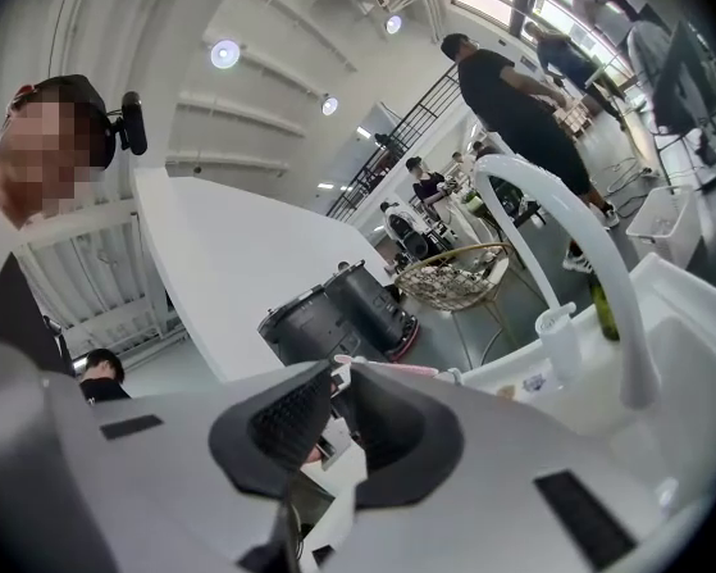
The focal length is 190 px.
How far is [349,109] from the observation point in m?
4.036

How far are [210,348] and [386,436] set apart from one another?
860 mm

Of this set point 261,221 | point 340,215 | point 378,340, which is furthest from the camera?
point 340,215

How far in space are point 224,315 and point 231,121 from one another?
505.7 cm

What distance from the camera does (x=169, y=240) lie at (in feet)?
2.346

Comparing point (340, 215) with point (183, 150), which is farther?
point (340, 215)

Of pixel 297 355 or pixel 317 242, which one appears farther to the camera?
pixel 317 242

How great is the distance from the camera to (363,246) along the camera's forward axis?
4003mm

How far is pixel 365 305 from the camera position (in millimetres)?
1811

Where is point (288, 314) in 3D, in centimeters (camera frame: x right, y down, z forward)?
(-44.3, 18.6, 119.7)

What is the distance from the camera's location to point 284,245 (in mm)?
2334

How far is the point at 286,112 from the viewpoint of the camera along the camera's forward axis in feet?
12.030

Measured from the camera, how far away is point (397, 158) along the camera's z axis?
4684mm

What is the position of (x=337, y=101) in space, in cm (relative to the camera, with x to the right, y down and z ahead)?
(-43.1, -463.1, 364.2)

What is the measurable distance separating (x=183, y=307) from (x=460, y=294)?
1147 mm

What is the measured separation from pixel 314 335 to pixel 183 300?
775mm

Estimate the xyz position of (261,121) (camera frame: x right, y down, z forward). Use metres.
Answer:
(-2.347, -4.121, 3.503)

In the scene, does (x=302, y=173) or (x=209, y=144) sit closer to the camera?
(x=209, y=144)

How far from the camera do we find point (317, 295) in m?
1.416

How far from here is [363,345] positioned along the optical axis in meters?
1.418

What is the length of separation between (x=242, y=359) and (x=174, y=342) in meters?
3.232

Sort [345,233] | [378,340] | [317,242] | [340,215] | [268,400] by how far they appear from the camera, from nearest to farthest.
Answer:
[268,400] → [378,340] → [317,242] → [345,233] → [340,215]

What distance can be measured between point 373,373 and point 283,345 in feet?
4.000
